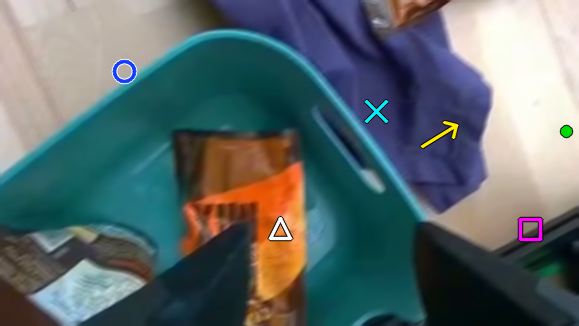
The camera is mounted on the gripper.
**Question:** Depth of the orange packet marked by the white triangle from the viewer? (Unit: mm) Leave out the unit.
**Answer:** 214

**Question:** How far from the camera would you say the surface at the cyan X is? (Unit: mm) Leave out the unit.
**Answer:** 234

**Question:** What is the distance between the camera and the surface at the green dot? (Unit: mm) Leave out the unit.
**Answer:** 272

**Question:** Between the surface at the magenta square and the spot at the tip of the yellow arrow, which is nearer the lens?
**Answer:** spot at the tip of the yellow arrow

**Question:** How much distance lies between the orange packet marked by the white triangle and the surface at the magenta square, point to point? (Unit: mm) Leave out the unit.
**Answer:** 169

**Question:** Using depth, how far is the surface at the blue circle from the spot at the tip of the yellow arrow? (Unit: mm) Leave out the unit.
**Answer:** 178

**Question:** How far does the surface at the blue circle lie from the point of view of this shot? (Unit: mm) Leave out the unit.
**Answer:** 229

